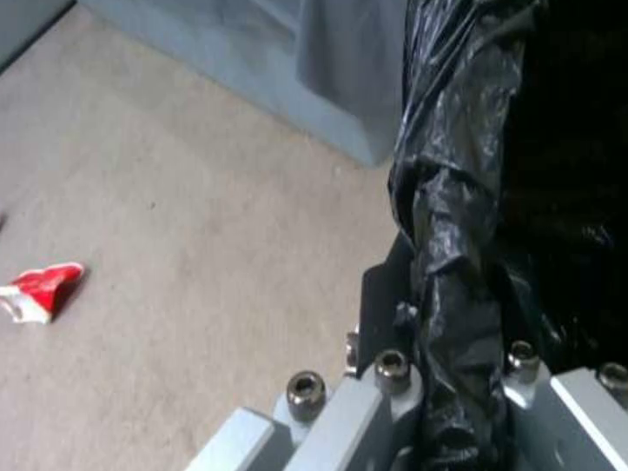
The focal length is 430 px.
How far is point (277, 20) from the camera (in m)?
0.533
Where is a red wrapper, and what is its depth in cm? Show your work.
Pixel: (39, 289)
Edges: (31, 269), (53, 316)
Size in pixels = √((53 − 31)² + (316 − 269)²) = 52 px
Actual size ≈ 9.0 cm
Distance from the camera = focal length × actual size ÷ size in pixels = 430 × 9.0 ÷ 52 = 74.4 cm
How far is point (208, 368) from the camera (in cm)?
57.6
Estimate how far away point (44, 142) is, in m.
1.034
